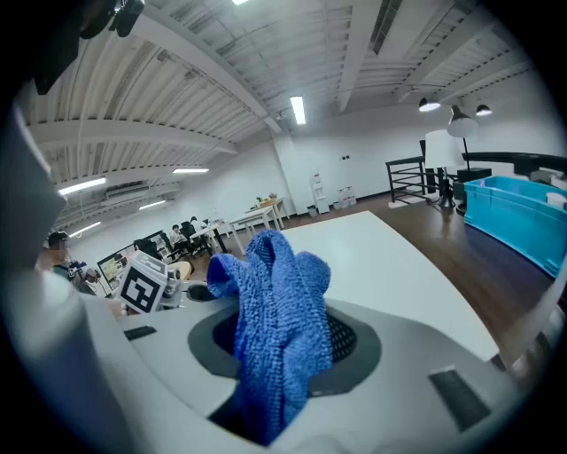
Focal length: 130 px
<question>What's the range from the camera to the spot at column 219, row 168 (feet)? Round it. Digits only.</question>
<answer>14</answer>
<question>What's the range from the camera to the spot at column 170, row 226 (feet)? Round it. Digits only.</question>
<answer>16</answer>
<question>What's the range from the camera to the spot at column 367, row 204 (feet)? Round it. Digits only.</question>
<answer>11</answer>
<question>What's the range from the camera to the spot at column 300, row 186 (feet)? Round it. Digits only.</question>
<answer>13</answer>
